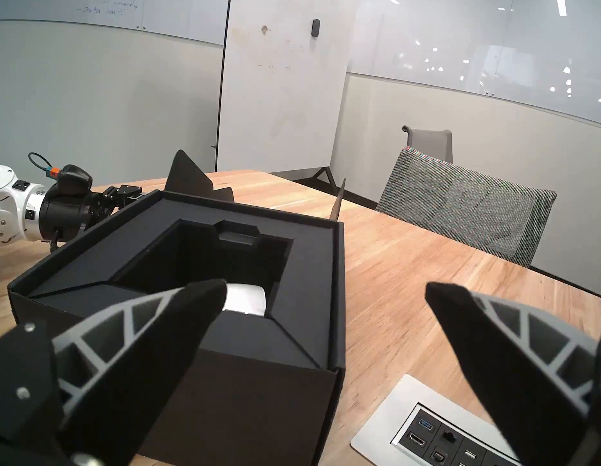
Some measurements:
I want to know how far the surface at (486, 151) is from the camera. (Unit: meters)
2.10 metres
Please report the distance between the lens and the white power outlet panel at (430, 438). (Unit: meters)
0.29 metres
I'd like the distance from the camera to the surface at (227, 184). (Unit: meters)
0.89 metres
I'd like to know the distance between the surface at (58, 17) and the white power outlet panel at (430, 438). (Unit: meters)
2.15 metres
Find the distance between the surface at (486, 151) and the surface at (596, 227). (Unit: meters)
0.91 metres
Estimate how far from the lens the surface at (294, 24) is. (Unit: meters)
1.99 metres
How far from the camera would you say the surface at (596, 227) is, in meters?
1.71 metres
Roughly how far is the surface at (227, 184) from the surface at (294, 24) in the actual scene, in meters?
1.72 metres
